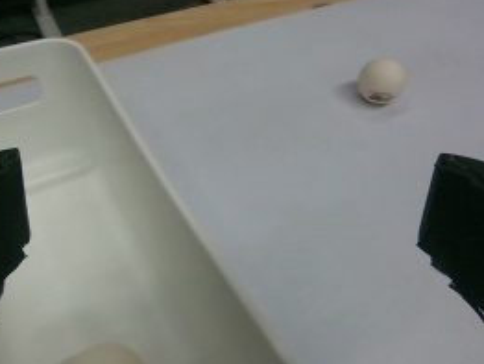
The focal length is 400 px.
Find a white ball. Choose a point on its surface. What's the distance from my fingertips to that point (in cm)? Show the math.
Where the fingertips would meet: at (220, 178), depth ≈ 11.4 cm
White ball: at (381, 84), depth ≈ 34.3 cm
Forward = object depth - fingertip depth = 34.3 - 11.4 = 22.9 cm
Right of the fingertips ≈ 15.8 cm
Down from the fingertips ≈ -6.6 cm
Distance = √(forward² + right² + down²) = √(22.9² + 15.8² + (-6.6)²) = 28.6 cm
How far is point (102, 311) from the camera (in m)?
0.23
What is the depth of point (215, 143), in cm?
32.4
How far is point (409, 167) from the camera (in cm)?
31.4
